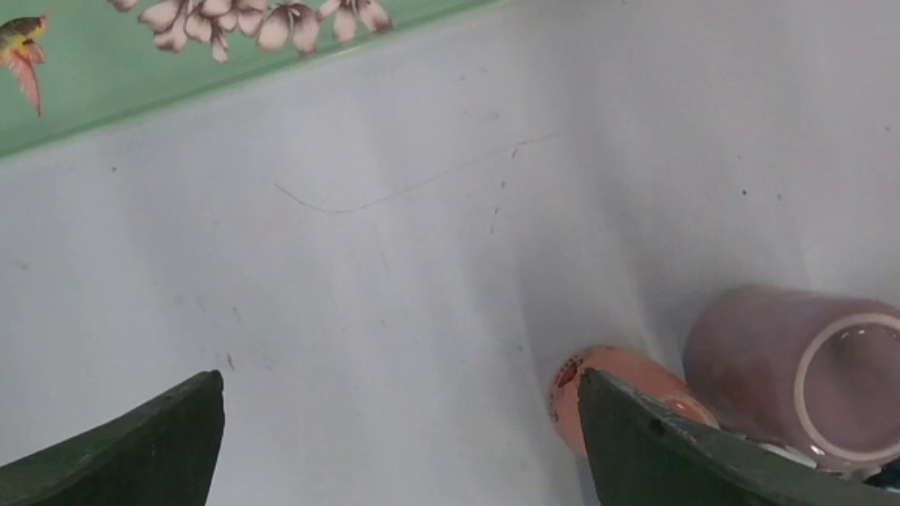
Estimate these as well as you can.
left/right distance from the fingertips to the floral tray seen at (50, 36)
Left 197 millimeters
How far forward is the floral tray seen at (50, 36), measured from the fingertips along where the gripper points?
250 millimeters
